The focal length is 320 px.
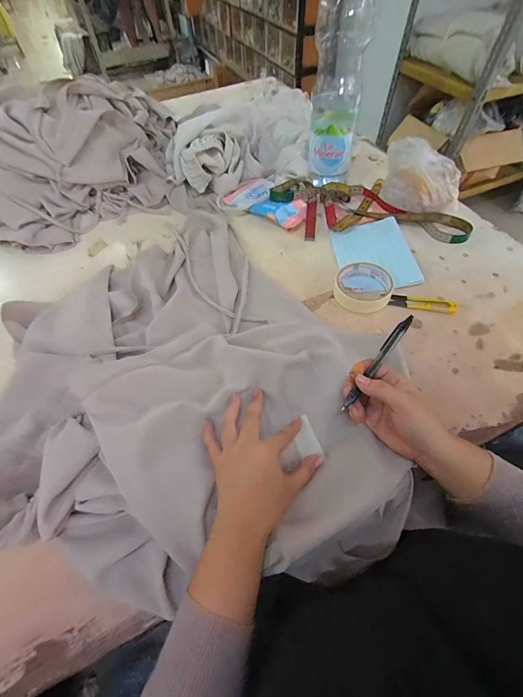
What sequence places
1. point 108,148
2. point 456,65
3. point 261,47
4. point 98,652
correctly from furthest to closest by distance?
point 261,47, point 456,65, point 108,148, point 98,652

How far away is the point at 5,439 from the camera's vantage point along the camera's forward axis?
35.7 centimetres

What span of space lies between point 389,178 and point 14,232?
68.9cm

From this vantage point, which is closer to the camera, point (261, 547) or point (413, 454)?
point (261, 547)

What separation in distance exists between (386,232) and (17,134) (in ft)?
2.302

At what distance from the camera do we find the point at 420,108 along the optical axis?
1458 mm

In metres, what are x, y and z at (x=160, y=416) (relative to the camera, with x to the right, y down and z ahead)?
(-0.109, 0.073, 0.347)

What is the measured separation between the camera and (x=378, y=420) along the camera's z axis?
0.365 meters

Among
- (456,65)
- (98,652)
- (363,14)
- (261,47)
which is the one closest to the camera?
(98,652)

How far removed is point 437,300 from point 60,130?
729 millimetres

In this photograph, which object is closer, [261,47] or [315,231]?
[315,231]

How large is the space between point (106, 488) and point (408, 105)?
192.3 centimetres

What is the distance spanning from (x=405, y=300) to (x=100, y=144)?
2.068ft

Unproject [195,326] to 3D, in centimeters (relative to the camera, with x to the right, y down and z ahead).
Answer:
(-9.5, -3.1, 46.4)

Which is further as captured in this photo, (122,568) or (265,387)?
(265,387)

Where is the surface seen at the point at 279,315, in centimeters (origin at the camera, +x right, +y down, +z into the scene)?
(2.6, -4.9, 47.3)

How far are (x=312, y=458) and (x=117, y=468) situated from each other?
0.661 feet

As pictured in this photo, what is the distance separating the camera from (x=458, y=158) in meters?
1.423

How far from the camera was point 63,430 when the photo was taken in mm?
338

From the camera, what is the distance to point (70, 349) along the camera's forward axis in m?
0.428

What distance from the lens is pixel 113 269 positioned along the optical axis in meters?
0.551

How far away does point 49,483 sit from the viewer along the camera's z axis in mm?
318

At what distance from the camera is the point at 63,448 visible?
0.331 meters
